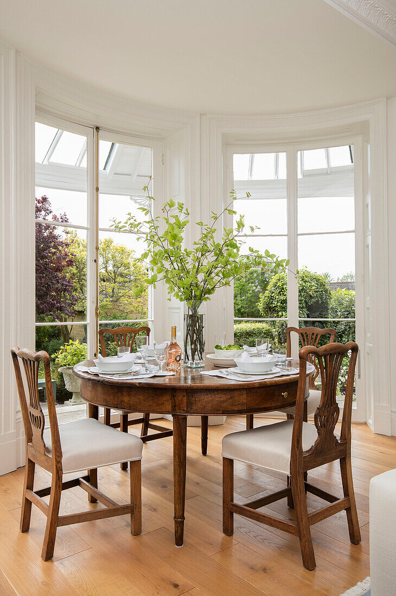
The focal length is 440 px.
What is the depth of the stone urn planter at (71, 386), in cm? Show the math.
Opposite edges: (67, 367), (74, 405)
Actual span ≈ 32.9 cm
Span in pixels = √((74 − 67)² + (405 − 367)²) = 39 px
Distance = focal length × actual span / span in pixels = 440 × 32.9 / 39 = 371.2 cm
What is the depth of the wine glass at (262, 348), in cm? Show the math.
Opposite edges: (262, 338), (262, 356)
Actual span ≈ 10.7 cm
Span in pixels = 356 − 338 = 18 px
Distance = focal length × actual span / span in pixels = 440 × 10.7 / 18 = 261.6 cm
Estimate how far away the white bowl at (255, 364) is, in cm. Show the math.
Opposite edges: (235, 362), (274, 362)
Actual span ≈ 19.5 cm
Span in pixels = 274 − 235 = 39 px
Distance = focal length × actual span / span in pixels = 440 × 19.5 / 39 = 220.0 cm
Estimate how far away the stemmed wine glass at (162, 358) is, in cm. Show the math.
Opposite edges: (161, 343), (161, 371)
Actual span ≈ 17.1 cm
Span in pixels = 371 − 343 = 28 px
Distance = focal length × actual span / span in pixels = 440 × 17.1 / 28 = 268.7 cm
